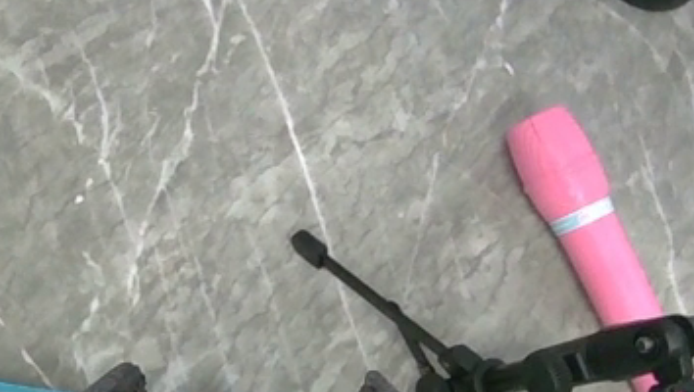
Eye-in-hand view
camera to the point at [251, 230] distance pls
45.7 centimetres
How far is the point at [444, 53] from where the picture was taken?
53.9 centimetres
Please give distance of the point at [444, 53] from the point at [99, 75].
21.1 centimetres
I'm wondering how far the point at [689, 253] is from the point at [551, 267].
10.5 centimetres
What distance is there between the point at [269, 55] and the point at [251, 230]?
10.6 centimetres
